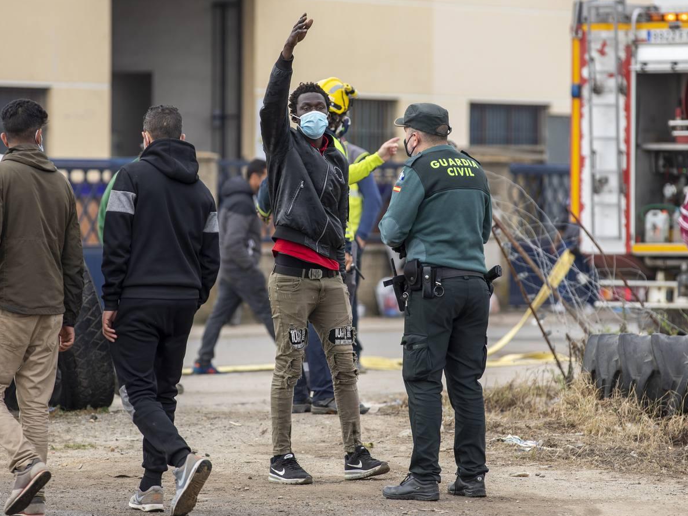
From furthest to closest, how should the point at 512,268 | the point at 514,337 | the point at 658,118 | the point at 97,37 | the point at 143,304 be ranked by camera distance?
1. the point at 97,37
2. the point at 514,337
3. the point at 658,118
4. the point at 512,268
5. the point at 143,304

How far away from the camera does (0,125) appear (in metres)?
35.4

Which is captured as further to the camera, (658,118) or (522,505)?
(658,118)

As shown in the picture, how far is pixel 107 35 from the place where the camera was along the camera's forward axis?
36.0 metres

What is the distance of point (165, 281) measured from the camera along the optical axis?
35.4 ft

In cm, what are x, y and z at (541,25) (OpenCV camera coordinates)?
(360, -423, 4295)

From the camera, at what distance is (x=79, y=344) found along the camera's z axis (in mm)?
15392

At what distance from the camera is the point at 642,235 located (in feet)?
74.7

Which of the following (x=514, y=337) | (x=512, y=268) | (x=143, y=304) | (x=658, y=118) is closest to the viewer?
(x=143, y=304)

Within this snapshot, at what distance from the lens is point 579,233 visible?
22.8 meters

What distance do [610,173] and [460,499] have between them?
11633 millimetres

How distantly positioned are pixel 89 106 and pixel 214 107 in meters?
4.88

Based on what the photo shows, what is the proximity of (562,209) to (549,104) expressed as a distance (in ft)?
34.7

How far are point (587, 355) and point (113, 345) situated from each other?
195 inches

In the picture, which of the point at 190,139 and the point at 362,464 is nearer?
the point at 362,464

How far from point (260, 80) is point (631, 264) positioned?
53.2ft

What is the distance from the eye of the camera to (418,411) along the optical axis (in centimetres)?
1139

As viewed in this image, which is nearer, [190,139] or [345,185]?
[345,185]

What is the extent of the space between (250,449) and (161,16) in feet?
88.4

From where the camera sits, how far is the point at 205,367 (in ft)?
68.8

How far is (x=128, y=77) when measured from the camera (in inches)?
1668

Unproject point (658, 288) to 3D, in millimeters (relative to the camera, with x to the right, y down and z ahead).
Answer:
(2971, 286, 22297)

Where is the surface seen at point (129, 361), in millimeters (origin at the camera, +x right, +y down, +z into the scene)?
(-975, 472, 10755)
